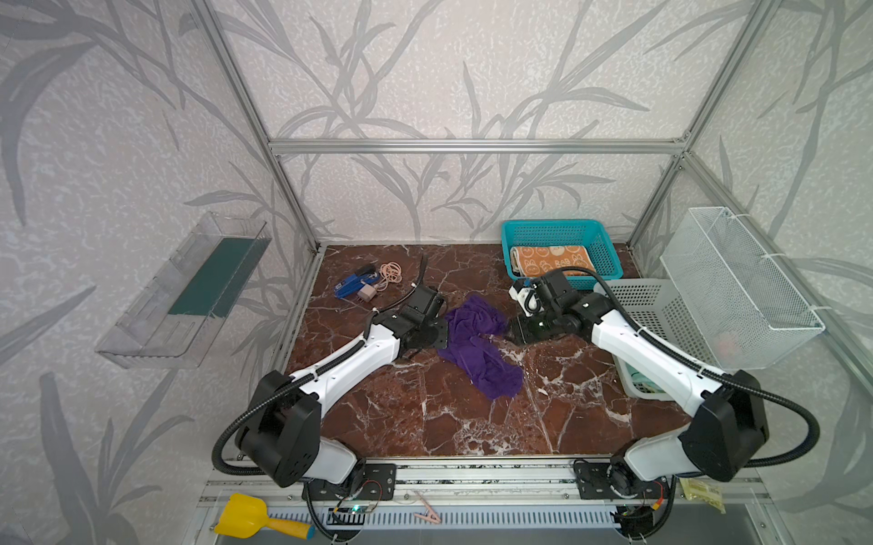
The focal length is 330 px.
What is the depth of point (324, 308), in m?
1.071
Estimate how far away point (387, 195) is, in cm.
113.2
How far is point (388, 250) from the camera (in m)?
1.233
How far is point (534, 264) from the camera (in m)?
1.128
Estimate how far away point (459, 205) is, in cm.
117.0
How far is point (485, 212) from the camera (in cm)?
119.2
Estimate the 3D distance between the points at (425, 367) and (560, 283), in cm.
48.2
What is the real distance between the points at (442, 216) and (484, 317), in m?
0.421
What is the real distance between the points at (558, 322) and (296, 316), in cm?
83.8
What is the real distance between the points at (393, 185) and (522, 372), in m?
0.707
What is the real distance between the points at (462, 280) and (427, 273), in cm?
12.6
